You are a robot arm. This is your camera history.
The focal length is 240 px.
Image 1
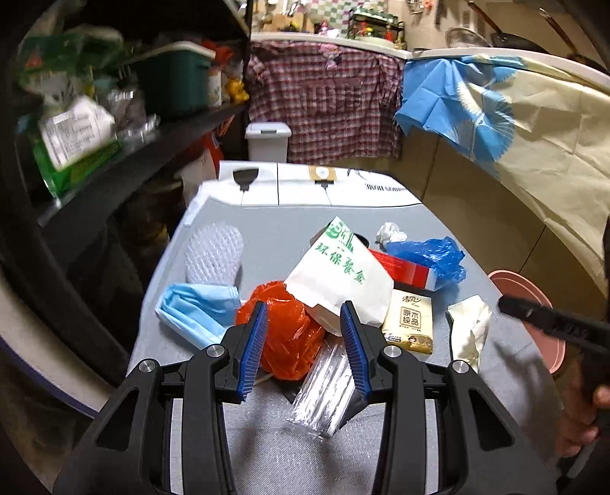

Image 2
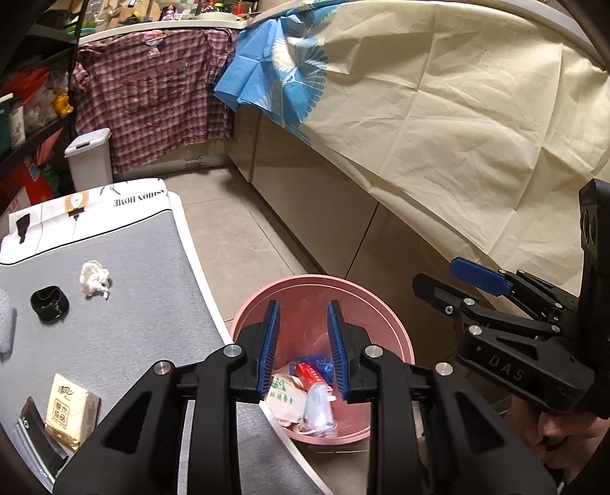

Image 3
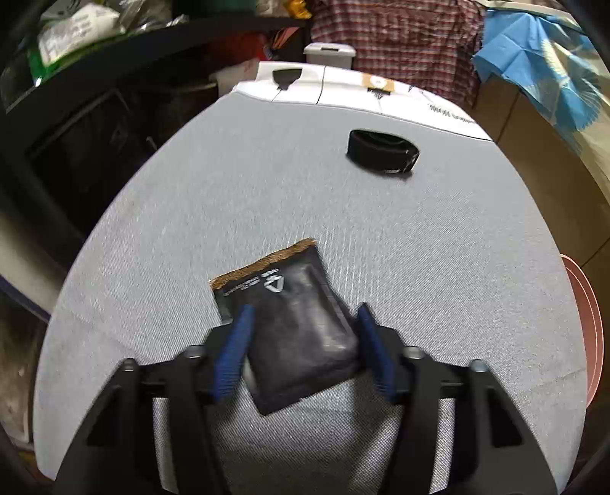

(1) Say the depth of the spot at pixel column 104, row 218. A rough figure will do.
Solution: It's 5 inches away.
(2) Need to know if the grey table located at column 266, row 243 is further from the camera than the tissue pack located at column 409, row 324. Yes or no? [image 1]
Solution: yes
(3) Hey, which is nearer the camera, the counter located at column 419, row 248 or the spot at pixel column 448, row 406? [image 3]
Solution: The spot at pixel column 448, row 406 sits closer.
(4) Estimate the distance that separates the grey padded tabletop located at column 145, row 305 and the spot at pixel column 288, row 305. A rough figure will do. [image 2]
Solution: Close to 9 inches.
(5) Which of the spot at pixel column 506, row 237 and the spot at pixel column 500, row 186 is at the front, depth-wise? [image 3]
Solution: The spot at pixel column 506, row 237 is nearer the lens.
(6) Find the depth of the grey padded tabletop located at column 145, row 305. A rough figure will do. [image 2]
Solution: 9 inches from the camera.
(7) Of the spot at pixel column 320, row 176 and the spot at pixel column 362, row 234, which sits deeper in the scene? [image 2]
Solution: The spot at pixel column 320, row 176, it's more distant.
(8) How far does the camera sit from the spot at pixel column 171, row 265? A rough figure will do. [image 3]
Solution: I'd say 6 inches.
